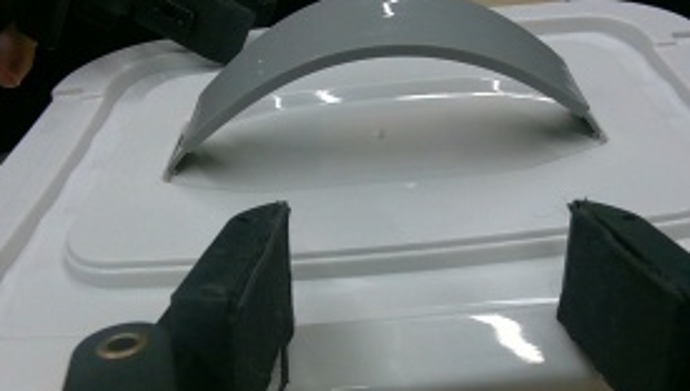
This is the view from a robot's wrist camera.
| closer: point (304, 43) or point (683, 214) | Point (683, 214) |
| farther one between point (661, 369) and point (488, 211) | Point (488, 211) |
| point (651, 23) depth | 21.4 cm |
